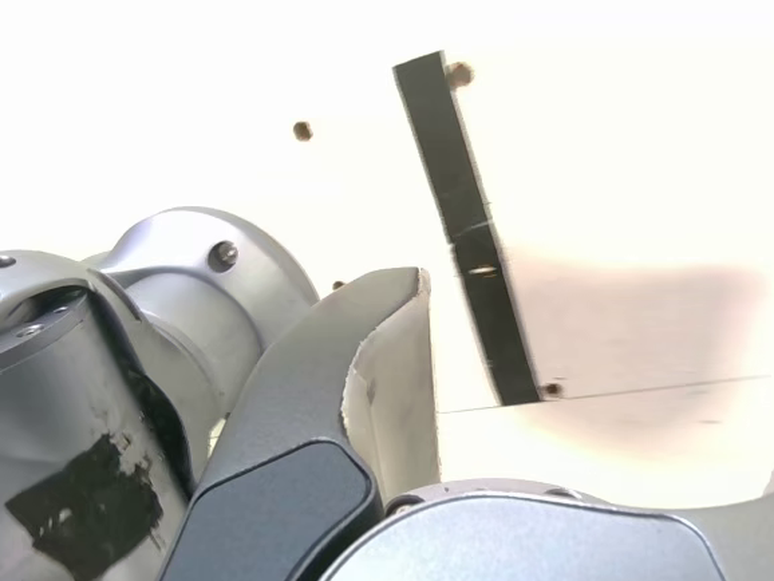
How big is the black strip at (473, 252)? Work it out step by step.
Real span ≈ 14.8 cm
Edges: (417, 59), (518, 403)
Span in pixels = √((518 - 417)² + (403 - 59)²) = 359 px
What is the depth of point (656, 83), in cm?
16.6
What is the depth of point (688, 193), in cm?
18.1
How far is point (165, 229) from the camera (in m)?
0.218
